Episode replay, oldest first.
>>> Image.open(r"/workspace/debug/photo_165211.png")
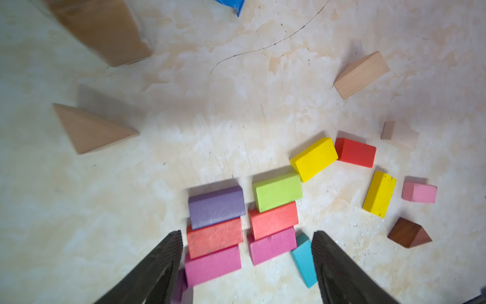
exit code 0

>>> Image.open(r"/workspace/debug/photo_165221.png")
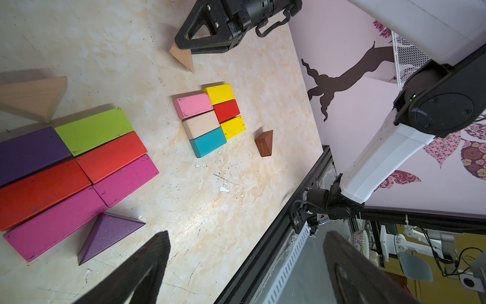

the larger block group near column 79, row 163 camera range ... 169 millimeters
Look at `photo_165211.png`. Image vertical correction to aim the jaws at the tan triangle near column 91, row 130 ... up
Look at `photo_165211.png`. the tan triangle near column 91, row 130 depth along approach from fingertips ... 68 millimeters
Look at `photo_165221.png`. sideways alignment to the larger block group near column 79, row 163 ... 165 millimeters left
